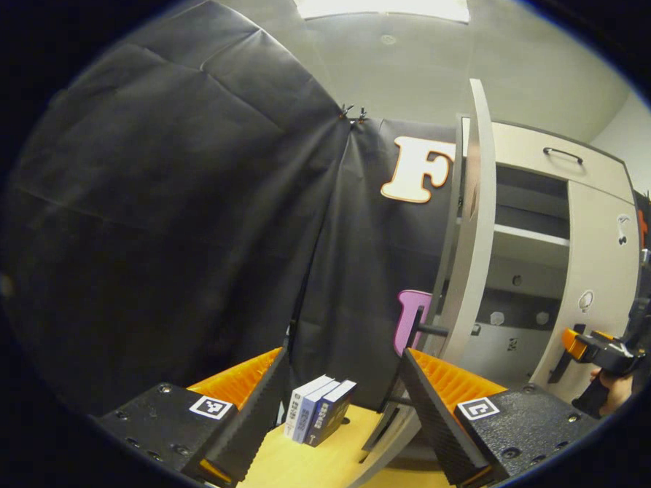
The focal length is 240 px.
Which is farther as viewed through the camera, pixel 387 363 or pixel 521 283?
pixel 387 363

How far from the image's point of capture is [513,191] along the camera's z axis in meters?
0.449

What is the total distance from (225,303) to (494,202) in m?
0.567

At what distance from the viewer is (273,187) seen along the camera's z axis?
57.5 centimetres

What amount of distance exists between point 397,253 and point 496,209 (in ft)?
1.189

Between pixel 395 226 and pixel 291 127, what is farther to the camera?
pixel 395 226

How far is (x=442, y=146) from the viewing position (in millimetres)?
690

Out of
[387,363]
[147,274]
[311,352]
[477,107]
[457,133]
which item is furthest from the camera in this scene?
[311,352]

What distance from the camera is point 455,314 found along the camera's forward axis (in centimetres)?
15.1

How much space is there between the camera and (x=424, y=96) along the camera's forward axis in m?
1.186

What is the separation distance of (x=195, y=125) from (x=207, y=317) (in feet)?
1.521

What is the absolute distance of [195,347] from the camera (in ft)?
1.443

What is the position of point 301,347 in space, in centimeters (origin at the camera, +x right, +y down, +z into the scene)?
(-9.4, 42.4, 76.2)

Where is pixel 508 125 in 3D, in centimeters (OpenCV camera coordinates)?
(42.4, -33.1, 35.4)

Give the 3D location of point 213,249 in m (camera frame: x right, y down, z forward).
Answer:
(-0.242, 0.012, 0.462)

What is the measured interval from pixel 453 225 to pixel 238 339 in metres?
0.623

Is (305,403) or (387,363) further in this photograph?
(387,363)

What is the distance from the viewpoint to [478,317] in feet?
1.718

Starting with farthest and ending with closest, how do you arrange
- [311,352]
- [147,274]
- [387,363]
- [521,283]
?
[311,352] > [387,363] > [521,283] > [147,274]

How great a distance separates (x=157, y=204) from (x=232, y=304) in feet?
1.115

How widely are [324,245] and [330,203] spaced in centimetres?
17.2

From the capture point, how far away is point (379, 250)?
29.01 inches

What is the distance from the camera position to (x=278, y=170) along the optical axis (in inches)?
22.72
